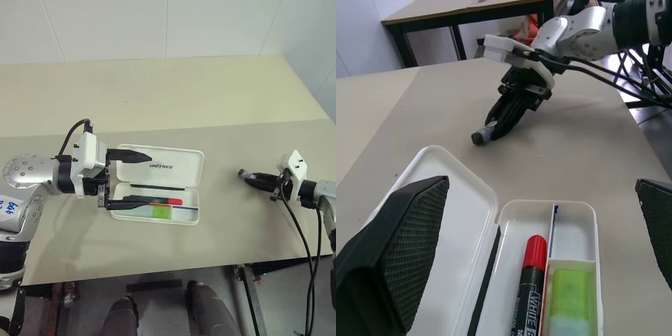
The surface at (572,101) is at a depth of 0.424 metres.
Compared with the surface at (409,217), the surface at (501,244) is farther from the lens by 0.180 metres.
Checking the red marker at (531,281) against the surface at (498,224), the one with less depth is the red marker at (531,281).
